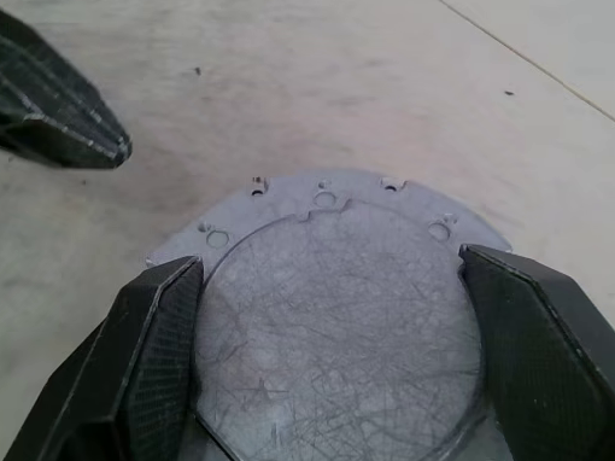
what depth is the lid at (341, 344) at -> 9.0 cm
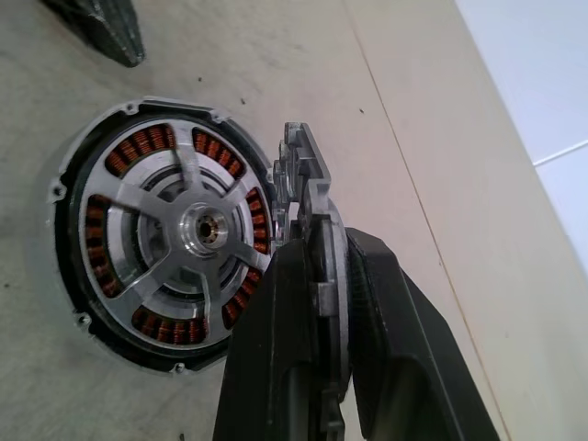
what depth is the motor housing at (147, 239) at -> 14.0 cm
